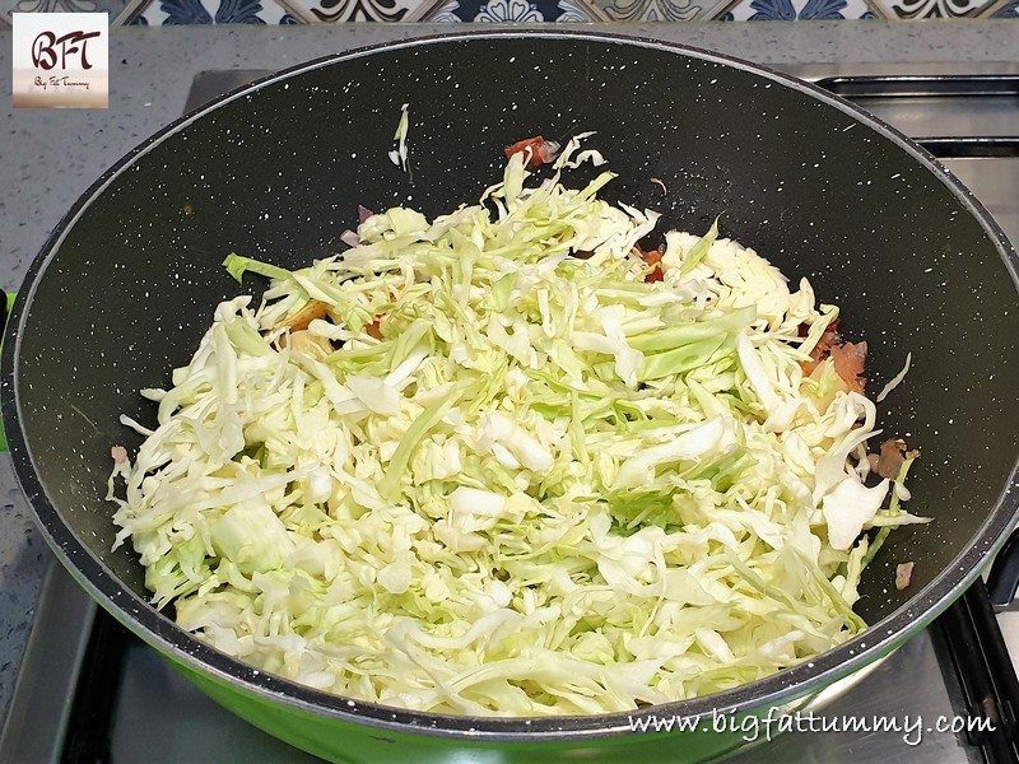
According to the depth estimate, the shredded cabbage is 403 millimeters from the camera.
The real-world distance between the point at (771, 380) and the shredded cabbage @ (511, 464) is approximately 90 millimeters.
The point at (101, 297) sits 401 millimeters from the camera.
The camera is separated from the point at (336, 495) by 403 millimeters.
